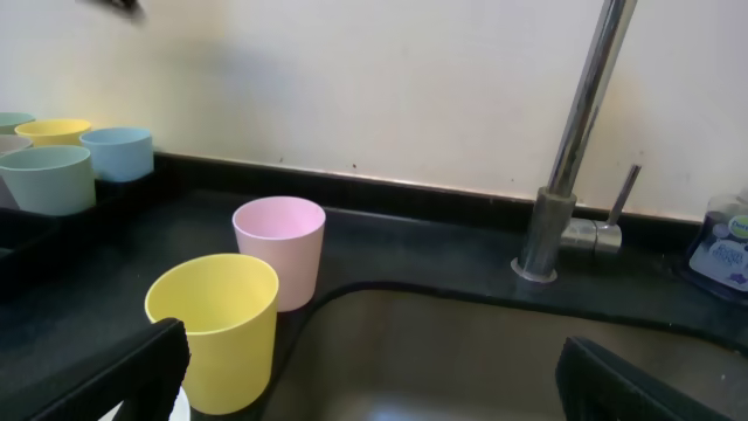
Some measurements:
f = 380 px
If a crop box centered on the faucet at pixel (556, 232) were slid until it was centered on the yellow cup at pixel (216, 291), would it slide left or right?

Left

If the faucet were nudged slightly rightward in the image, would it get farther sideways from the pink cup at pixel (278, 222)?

Yes

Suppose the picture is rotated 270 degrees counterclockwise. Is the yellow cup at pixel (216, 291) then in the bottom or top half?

Top

